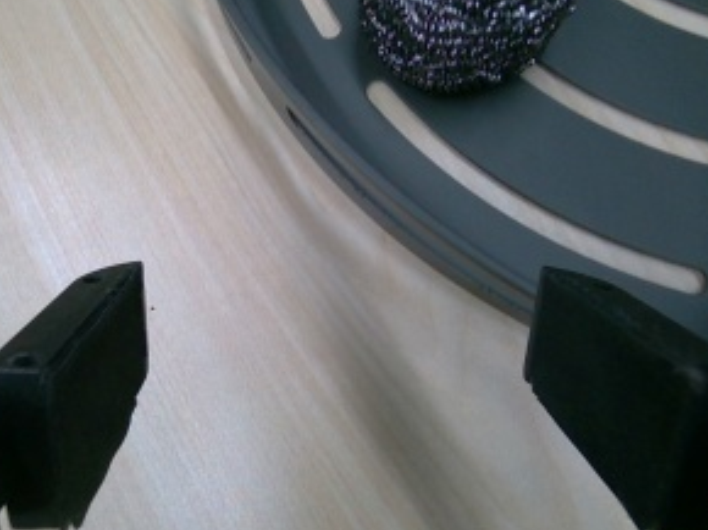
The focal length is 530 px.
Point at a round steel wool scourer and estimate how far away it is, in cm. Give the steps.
Pixel: (460, 15)
Edges: (362, 26), (557, 26)
Size in pixels = 557 − 362 = 195 px
Actual size ≈ 5.6 cm
Distance from the camera = focal length × actual size / size in pixels = 530 × 5.6 / 195 = 15.2 cm
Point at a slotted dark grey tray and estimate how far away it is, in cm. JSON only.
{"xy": [701, 216], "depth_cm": 15.9}
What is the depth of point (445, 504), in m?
0.158
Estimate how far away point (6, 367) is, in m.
0.064
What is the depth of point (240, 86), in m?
0.183
